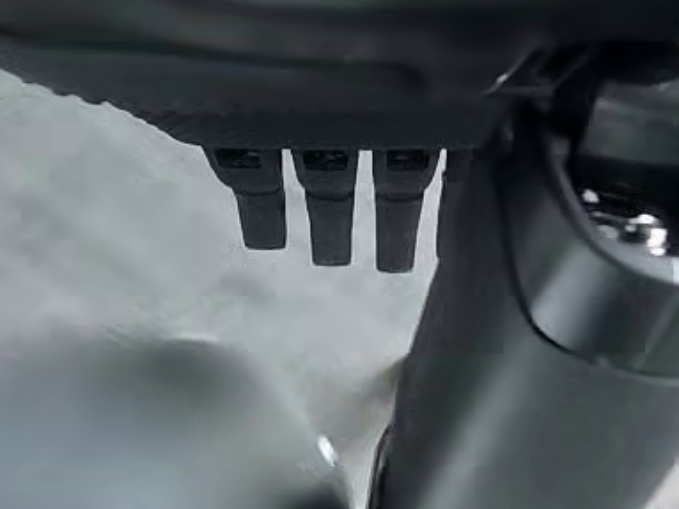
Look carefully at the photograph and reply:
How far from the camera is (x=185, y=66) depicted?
3.11 inches

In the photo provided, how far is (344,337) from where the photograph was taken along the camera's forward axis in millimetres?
584

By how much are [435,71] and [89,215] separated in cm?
53.7

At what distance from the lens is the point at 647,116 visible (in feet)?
0.233

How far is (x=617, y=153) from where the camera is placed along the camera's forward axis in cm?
7.5

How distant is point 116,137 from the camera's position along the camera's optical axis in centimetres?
53.6

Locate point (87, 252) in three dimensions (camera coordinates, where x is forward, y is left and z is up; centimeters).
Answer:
(55.3, 24.5, 0.3)

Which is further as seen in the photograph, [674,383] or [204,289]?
[204,289]

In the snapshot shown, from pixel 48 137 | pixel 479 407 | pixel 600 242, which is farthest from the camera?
pixel 48 137

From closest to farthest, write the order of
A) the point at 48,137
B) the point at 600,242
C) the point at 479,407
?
the point at 600,242, the point at 479,407, the point at 48,137

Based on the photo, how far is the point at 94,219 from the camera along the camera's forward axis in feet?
1.798

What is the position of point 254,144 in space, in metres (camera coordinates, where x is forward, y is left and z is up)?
(0.110, 0.017, 0.022)

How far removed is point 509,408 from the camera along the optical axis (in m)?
0.083

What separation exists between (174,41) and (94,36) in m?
0.011

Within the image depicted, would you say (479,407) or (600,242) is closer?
(600,242)

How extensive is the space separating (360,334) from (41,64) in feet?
1.706

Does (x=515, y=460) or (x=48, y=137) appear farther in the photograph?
(x=48, y=137)

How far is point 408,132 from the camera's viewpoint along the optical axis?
0.097 metres

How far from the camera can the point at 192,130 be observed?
0.105m

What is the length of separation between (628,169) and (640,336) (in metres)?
0.025

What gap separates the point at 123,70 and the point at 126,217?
1.642 ft

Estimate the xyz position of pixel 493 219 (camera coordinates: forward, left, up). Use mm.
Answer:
(80, -23, 5)

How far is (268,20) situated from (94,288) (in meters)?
0.542
